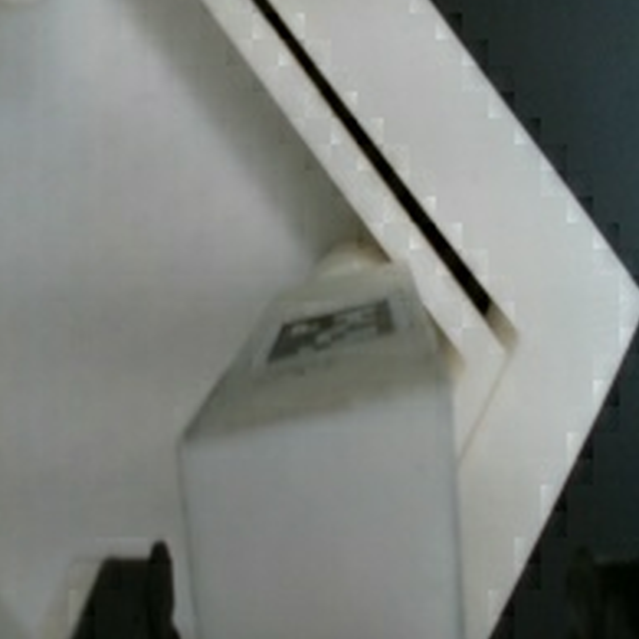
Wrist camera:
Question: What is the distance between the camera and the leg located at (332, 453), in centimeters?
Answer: 5.6 centimeters.

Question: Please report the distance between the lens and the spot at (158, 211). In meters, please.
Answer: 0.149 meters.

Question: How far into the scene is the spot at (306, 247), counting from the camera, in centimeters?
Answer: 14.6 centimeters.

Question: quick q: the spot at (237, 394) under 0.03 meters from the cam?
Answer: No.

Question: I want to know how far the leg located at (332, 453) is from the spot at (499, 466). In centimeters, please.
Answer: 7.3 centimeters.

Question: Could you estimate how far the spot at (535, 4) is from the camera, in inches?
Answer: 5.3 inches.

